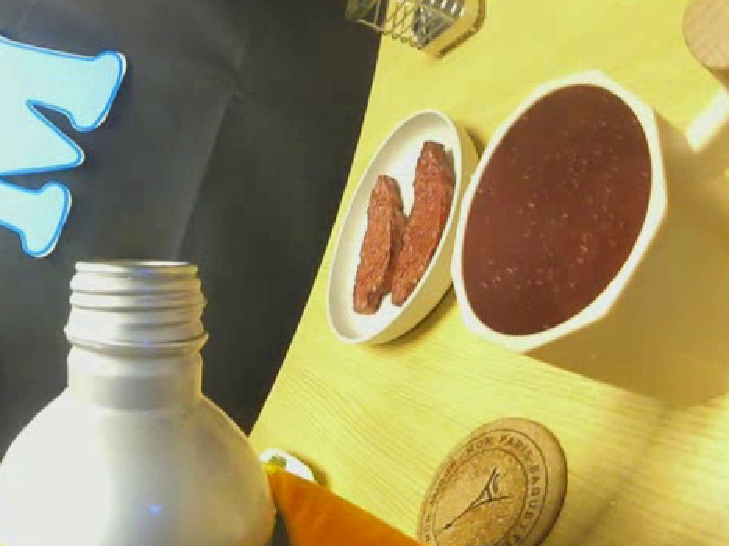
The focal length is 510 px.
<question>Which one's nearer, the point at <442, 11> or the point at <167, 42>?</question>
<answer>It's the point at <442, 11>.</answer>
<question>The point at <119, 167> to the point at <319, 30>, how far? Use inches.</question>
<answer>Looks like 15.0 inches.</answer>
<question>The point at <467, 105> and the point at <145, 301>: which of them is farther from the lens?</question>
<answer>The point at <467, 105> is further away.</answer>
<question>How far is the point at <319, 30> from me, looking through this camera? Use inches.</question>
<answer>27.0 inches from the camera.</answer>
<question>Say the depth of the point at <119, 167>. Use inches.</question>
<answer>Approximately 22.8 inches.</answer>
